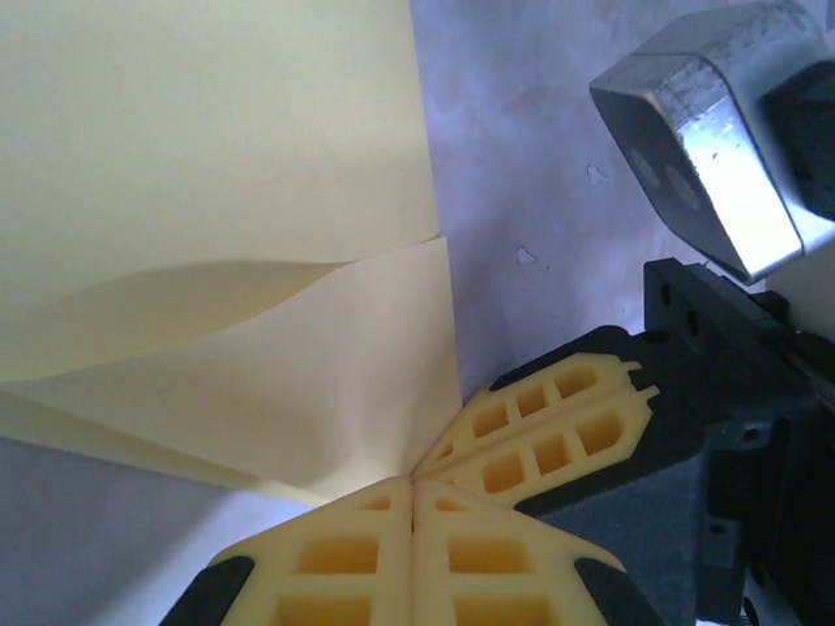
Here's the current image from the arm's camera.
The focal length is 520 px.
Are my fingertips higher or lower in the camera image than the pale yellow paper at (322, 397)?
lower
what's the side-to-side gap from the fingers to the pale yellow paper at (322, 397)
left: 0.020 metres
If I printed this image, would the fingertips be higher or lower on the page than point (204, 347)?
lower
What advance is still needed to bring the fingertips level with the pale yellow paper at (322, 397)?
0.023 metres
